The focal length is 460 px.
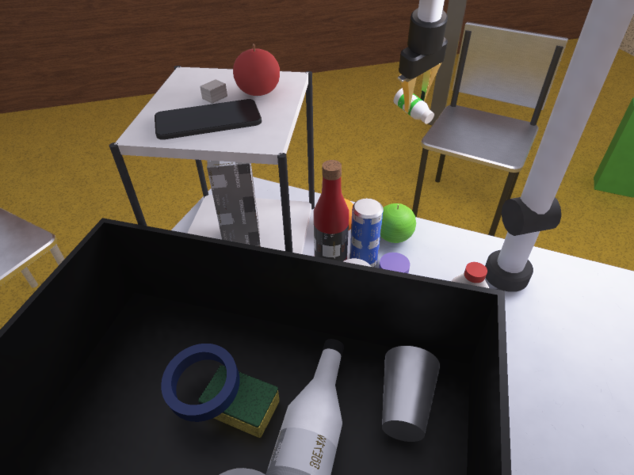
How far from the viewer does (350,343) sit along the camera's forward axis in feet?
2.444

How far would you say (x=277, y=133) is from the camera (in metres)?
0.650

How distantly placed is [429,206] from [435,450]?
1.931 metres

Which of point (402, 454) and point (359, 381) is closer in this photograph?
point (402, 454)

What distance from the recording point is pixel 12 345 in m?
0.582

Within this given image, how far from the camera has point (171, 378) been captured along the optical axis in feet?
2.083

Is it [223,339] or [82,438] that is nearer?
[82,438]

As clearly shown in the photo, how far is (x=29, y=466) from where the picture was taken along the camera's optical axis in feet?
2.010

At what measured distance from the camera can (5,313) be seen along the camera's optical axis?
6.447 ft

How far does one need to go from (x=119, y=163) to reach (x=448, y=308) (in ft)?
1.645

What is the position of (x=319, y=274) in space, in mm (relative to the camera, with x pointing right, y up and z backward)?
(4, -53, -665)

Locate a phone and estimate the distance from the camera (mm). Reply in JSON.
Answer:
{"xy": [206, 119], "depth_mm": 665}

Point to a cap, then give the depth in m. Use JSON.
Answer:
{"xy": [395, 262], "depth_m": 0.858}

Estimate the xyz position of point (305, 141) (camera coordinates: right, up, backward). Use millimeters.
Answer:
(-73, 608, -2928)

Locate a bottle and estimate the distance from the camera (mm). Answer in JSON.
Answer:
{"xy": [331, 216], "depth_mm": 749}

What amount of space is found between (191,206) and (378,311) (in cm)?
195.8

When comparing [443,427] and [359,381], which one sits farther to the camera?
[359,381]

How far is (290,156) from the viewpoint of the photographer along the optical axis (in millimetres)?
2806

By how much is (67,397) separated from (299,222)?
1.634 ft

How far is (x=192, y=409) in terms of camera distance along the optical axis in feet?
1.983

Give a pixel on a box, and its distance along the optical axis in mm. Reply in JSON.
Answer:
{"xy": [234, 201], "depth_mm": 800}
